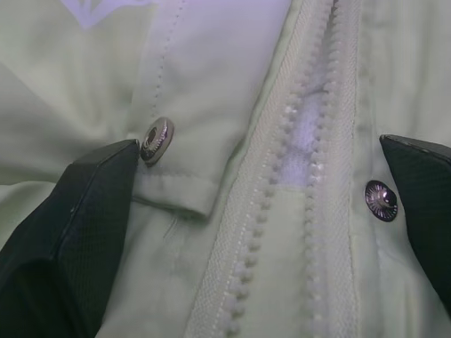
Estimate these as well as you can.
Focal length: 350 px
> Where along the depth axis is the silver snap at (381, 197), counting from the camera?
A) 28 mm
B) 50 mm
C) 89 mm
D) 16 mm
C) 89 mm
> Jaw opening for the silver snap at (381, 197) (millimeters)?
11 mm
